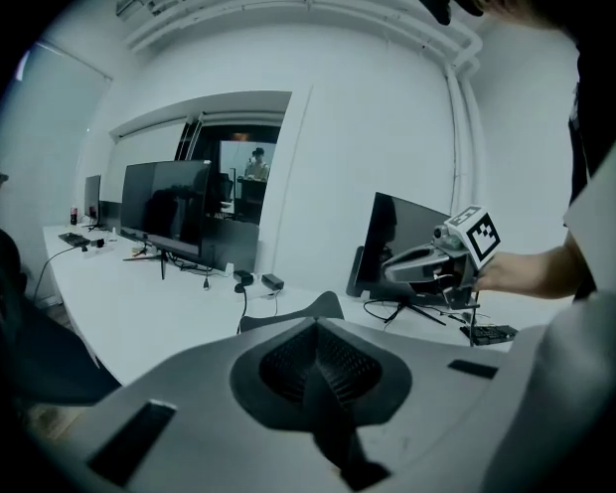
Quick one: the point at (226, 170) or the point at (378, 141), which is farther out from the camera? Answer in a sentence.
The more distant is the point at (226, 170).
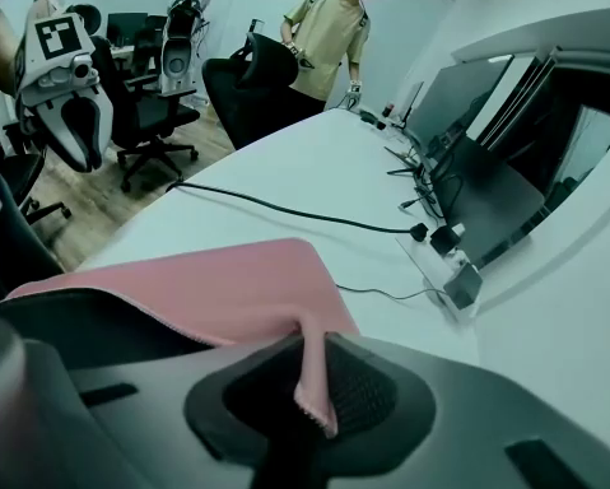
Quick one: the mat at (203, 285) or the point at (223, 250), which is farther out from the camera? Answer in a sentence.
The more distant is the point at (223, 250).
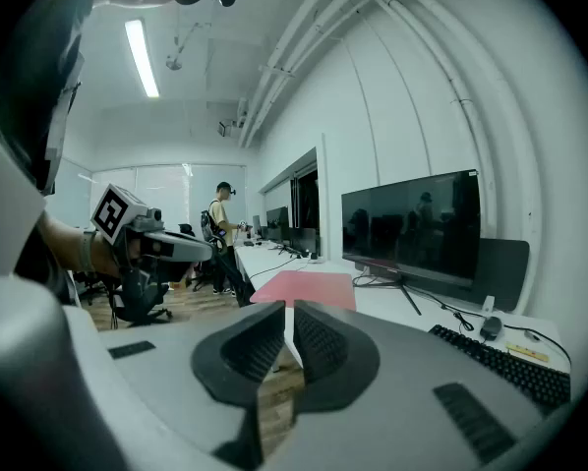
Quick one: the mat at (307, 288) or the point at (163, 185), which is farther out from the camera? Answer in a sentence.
The more distant is the point at (163, 185).
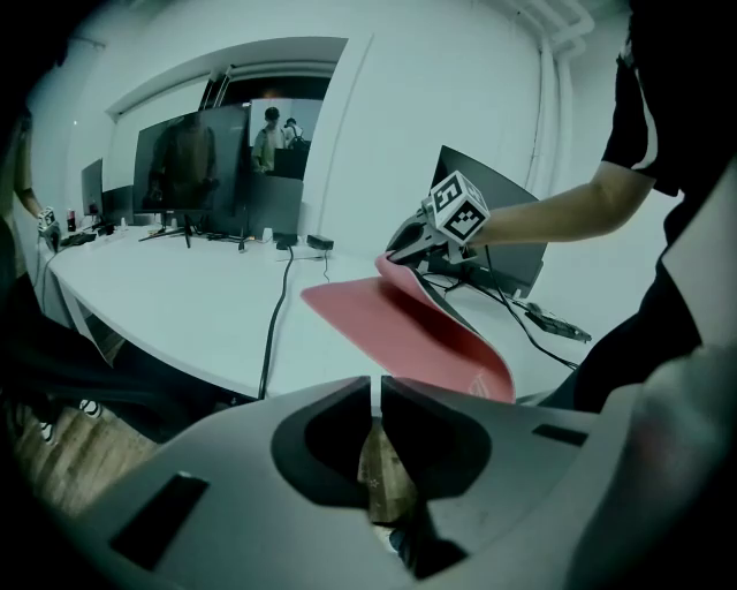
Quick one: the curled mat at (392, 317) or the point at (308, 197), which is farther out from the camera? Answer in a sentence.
The more distant is the point at (308, 197).
